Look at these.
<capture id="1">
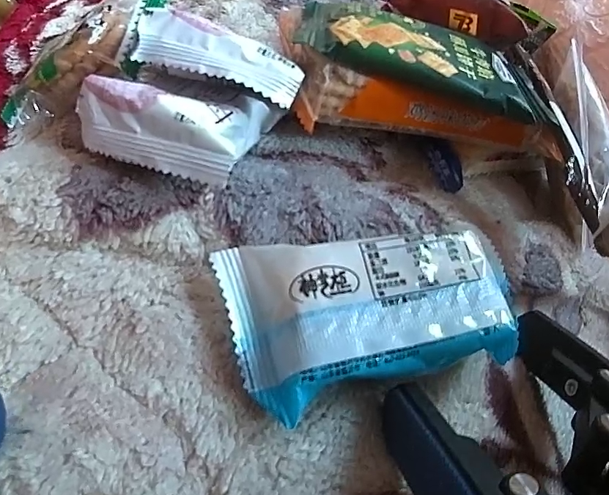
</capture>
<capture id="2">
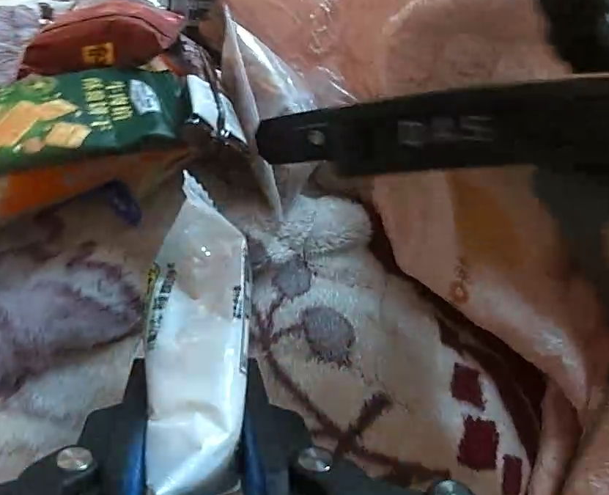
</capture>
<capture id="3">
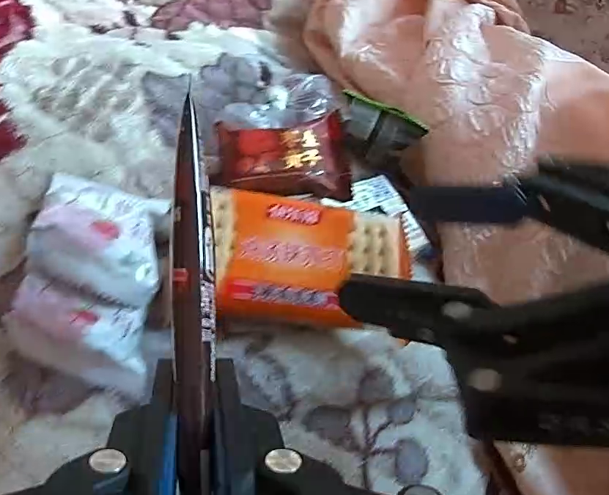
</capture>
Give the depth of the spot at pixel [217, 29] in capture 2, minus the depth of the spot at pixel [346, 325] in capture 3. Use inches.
2.4 inches.
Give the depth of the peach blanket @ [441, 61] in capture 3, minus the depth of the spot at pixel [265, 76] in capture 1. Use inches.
7.3 inches.
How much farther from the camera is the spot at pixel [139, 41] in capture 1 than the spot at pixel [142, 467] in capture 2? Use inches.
1.7 inches.
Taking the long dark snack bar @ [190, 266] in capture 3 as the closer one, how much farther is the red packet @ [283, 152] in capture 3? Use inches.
About 5.1 inches.
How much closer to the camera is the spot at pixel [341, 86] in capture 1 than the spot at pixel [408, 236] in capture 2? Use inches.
3.6 inches.
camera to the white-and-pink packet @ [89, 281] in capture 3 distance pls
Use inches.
About 6.2 inches.
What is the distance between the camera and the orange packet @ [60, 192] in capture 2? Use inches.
About 5.6 inches.
